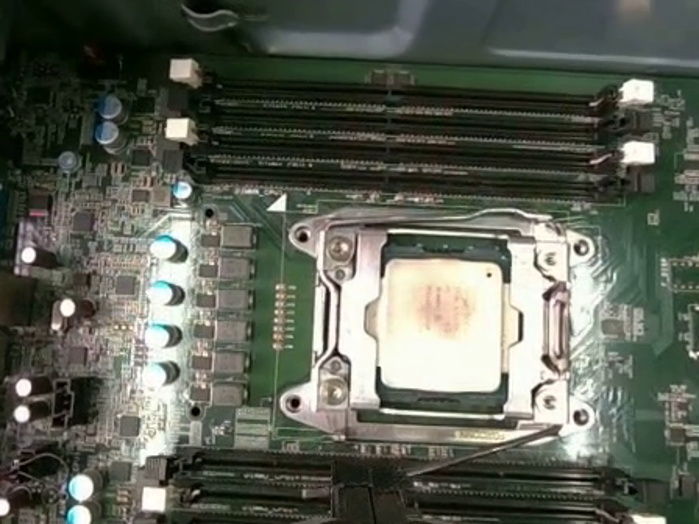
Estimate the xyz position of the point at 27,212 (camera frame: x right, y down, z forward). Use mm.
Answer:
(-110, -17, 206)

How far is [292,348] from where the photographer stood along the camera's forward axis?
0.205m

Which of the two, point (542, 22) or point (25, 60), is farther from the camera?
point (25, 60)

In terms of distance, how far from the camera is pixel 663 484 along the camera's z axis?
0.186 meters

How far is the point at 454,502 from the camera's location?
19.8 centimetres

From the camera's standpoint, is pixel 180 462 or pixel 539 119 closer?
pixel 180 462

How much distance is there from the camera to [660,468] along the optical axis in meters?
0.205

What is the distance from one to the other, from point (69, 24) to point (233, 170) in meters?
0.069

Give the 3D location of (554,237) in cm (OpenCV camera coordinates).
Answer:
(6.8, -0.8, 20.8)

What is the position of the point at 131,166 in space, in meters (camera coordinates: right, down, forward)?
(-0.075, -0.033, 0.209)

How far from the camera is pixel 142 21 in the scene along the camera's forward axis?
0.196 m

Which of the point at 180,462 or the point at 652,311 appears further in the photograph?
the point at 652,311

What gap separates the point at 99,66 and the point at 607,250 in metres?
0.187

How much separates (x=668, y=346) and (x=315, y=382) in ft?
0.389

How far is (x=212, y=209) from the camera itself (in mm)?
209

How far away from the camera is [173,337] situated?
20.0 centimetres

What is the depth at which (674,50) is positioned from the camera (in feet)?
0.673

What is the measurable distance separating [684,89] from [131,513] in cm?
23.7

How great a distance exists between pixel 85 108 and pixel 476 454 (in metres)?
0.177

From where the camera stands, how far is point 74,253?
0.206 metres

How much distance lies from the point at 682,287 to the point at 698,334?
16 millimetres
